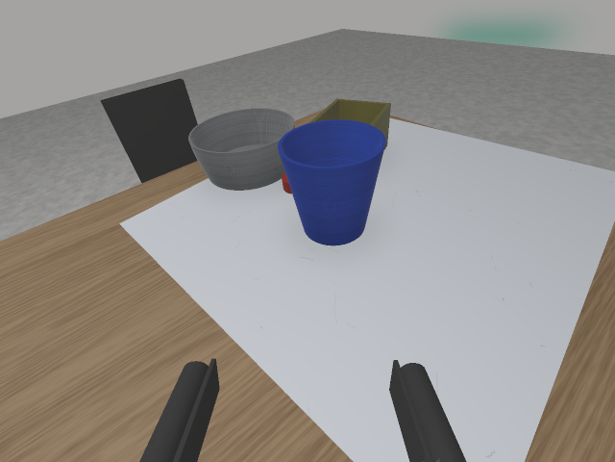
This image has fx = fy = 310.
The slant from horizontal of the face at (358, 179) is 82°.
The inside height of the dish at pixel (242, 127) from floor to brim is 2.0 inches.
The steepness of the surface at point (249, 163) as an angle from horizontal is 84°.
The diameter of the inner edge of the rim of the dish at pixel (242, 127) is 5.0 inches.
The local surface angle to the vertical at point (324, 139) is 9°.
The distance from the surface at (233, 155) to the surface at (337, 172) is 6.3 inches.
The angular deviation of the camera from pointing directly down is 49°.
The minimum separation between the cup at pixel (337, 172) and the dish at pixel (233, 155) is 2.5 inches.
